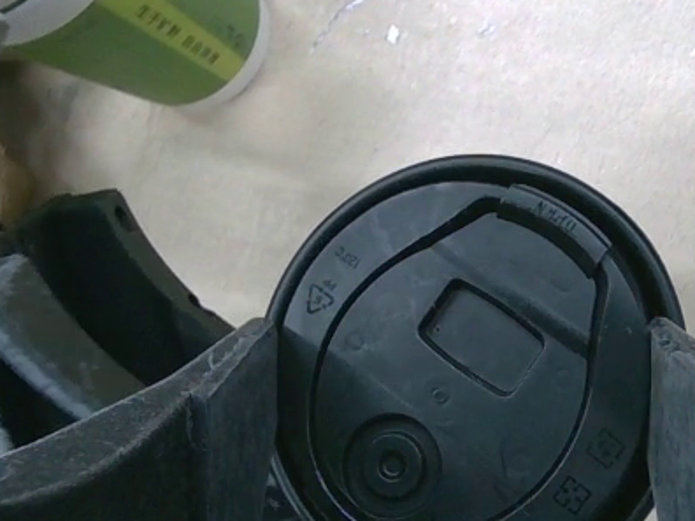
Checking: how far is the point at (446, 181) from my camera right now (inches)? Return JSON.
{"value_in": 6}
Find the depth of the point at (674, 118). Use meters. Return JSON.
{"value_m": 0.25}
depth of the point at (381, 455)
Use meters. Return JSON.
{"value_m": 0.15}
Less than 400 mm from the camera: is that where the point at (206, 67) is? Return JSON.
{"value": true}
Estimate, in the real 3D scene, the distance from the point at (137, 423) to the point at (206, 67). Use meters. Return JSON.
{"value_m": 0.20}
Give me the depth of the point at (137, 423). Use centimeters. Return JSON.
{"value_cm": 10}
